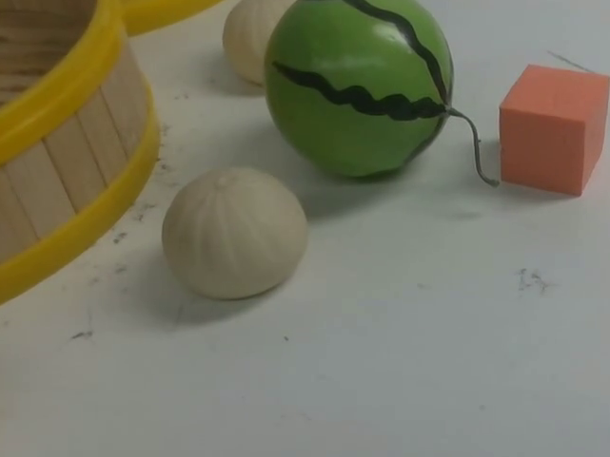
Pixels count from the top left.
> Between the spot at (324, 51) and the spot at (362, 405), which is at greater depth?
the spot at (324, 51)
> The spot at (185, 255) is it farther from camera than the spot at (480, 67)?
no
> depth of the spot at (41, 444)
11.1 inches
> distance from camera to the spot at (105, 396)?
11.5 inches
> please estimate depth for the spot at (478, 138)
14.1 inches
> How much is the distance from the spot at (478, 138) to the spot at (480, 67)?
3.0 inches
